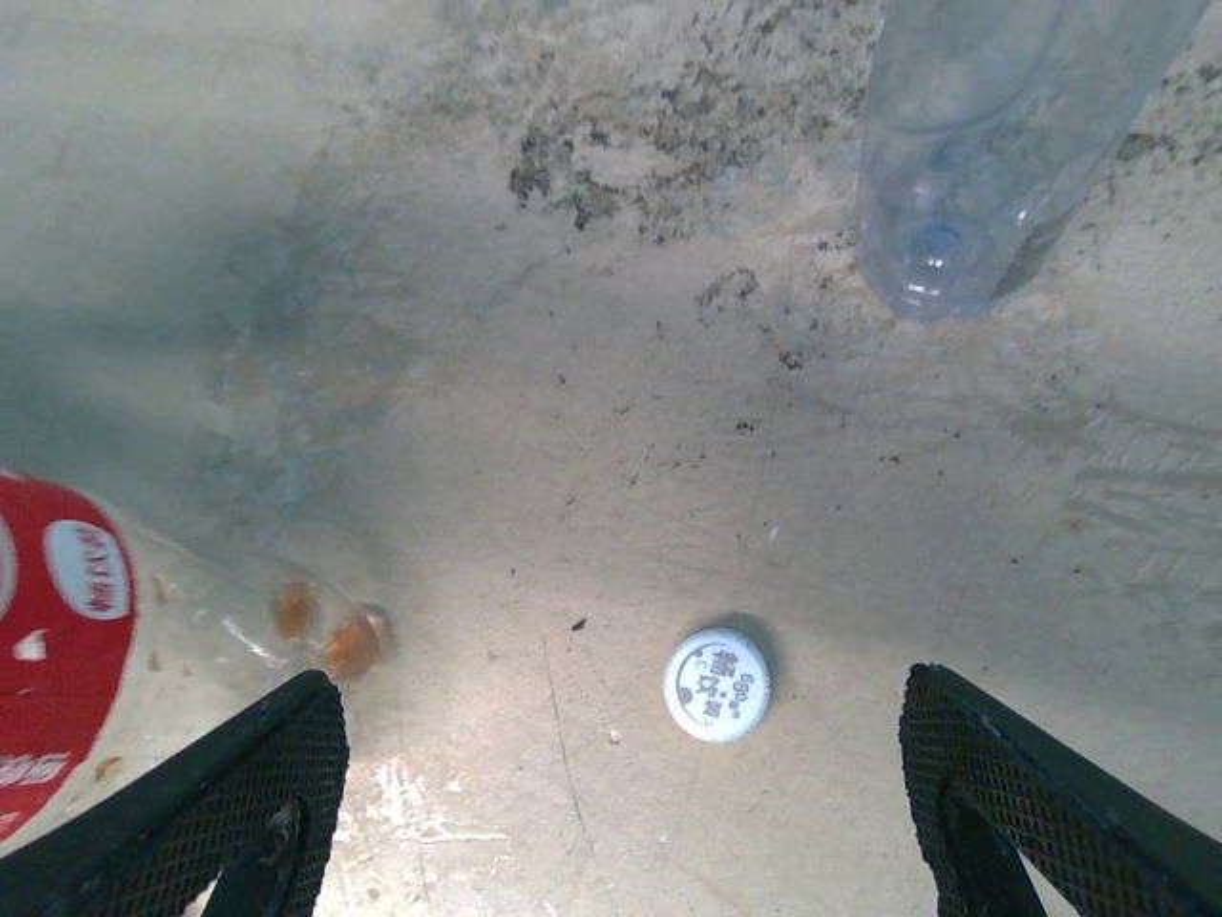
width of the small white cap?
=> Close to 2.9 centimetres.
Please tell me the depth of the small white cap as seen from the camera.
=> Approximately 20.2 centimetres.
